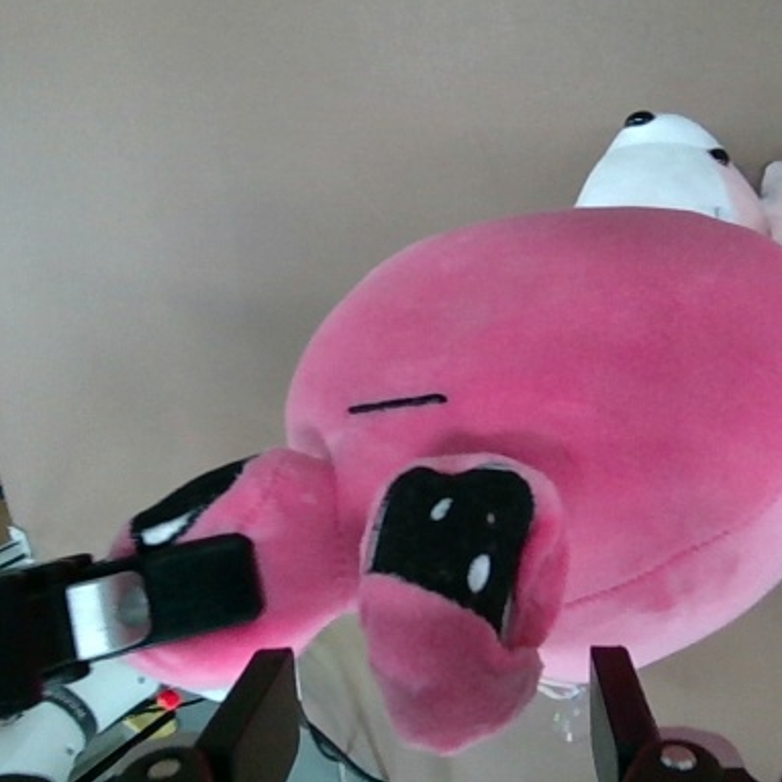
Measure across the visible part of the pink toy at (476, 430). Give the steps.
True size ≈ 12.8 cm
Opposite edges: (398, 256), (586, 671)
Size in pixels = √((586 − 398)² + (671 − 256)²) = 456 px
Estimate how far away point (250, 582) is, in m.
0.183
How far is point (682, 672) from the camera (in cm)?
65.3
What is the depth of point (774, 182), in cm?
46.0
